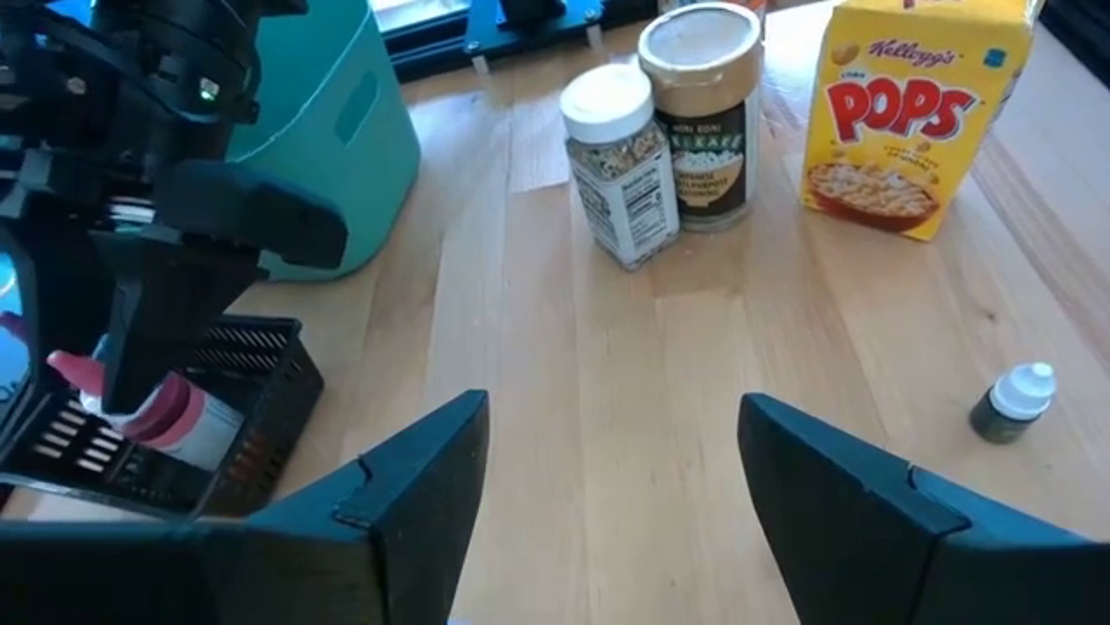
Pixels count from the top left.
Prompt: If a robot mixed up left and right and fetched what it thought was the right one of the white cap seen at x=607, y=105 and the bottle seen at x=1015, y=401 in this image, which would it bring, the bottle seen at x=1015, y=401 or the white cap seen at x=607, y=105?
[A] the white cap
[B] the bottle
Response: [A]

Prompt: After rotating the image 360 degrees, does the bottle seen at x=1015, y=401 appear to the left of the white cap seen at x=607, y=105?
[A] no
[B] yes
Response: [A]

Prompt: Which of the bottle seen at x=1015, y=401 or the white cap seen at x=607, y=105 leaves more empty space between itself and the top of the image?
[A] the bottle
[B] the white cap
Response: [A]

